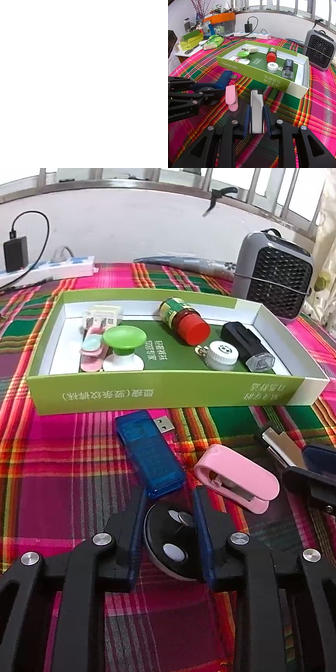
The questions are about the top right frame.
Less than 5 cm from the camera: is that where the silver lighter located at (257, 110) is?
A) Yes B) No
-> B
Could you work out the distance between the silver lighter located at (257, 110) and the surface at (277, 50)?
A) 6.3 cm B) 21.1 cm C) 11.5 cm
-> B
The surface at (251, 108) — depth?
A) 23.7 cm B) 11.5 cm C) 48.8 cm
-> B
What's the depth of the surface at (202, 42) in this frame?
A) 89.8 cm B) 44.8 cm
-> B
So is the surface at (277, 50) further from the camera than 20 cm, would you say?
A) Yes B) No
-> A
If you measured straight from the surface at (251, 108) to the surface at (202, 42) with a ruler, what would you get?
A) 61.0 cm B) 34.8 cm
-> A
Could you estimate how far the surface at (303, 83) is from the camera?
A) 7.5 cm B) 32.8 cm C) 68.5 cm D) 15.7 cm
-> D
